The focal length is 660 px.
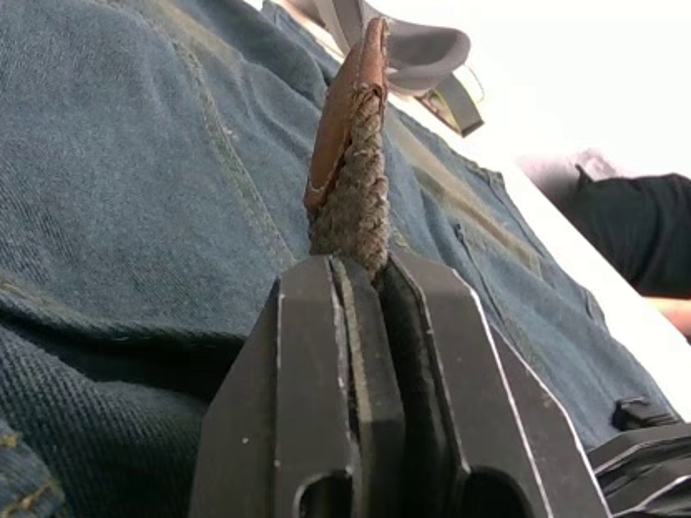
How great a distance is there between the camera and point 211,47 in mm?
295

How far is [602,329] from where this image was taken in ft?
1.326

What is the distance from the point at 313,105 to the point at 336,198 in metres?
0.226

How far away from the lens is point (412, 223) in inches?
12.76

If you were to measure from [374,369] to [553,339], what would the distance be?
0.304 meters

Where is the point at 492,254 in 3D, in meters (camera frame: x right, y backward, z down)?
(0.082, -0.372, -0.002)

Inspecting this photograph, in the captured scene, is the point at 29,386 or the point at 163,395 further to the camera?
the point at 163,395

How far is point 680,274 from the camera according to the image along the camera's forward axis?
99.5 centimetres

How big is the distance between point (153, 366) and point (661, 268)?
101.2 cm

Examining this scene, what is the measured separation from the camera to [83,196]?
0.503 ft

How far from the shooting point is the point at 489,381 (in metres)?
0.065

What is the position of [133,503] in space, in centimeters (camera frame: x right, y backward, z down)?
(-3.1, -9.3, 3.6)

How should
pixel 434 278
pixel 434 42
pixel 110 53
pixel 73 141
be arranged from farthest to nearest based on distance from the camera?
pixel 434 42 → pixel 110 53 → pixel 73 141 → pixel 434 278

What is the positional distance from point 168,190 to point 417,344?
132 millimetres

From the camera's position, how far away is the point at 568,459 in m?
0.060

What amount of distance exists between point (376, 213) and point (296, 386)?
4.1cm

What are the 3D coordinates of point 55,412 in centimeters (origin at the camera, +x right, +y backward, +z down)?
(-4.1, -9.0, 2.2)

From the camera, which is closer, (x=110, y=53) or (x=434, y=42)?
(x=110, y=53)

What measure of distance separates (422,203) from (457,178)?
123 millimetres

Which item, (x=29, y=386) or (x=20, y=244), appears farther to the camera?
(x=20, y=244)

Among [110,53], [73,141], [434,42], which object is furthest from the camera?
[434,42]

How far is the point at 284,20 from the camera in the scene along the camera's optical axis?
47.6 cm

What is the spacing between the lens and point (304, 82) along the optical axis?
1.146 ft
